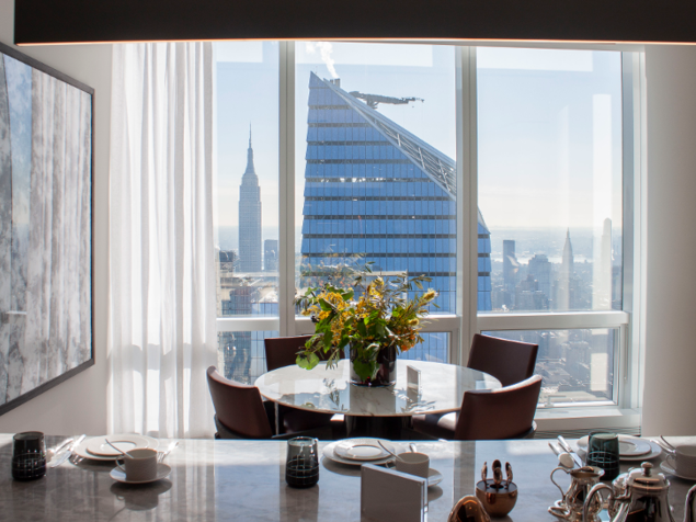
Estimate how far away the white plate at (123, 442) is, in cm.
160.4
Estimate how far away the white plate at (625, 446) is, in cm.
163.6
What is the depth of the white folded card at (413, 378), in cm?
277.7
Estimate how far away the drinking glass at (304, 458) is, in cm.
140.3
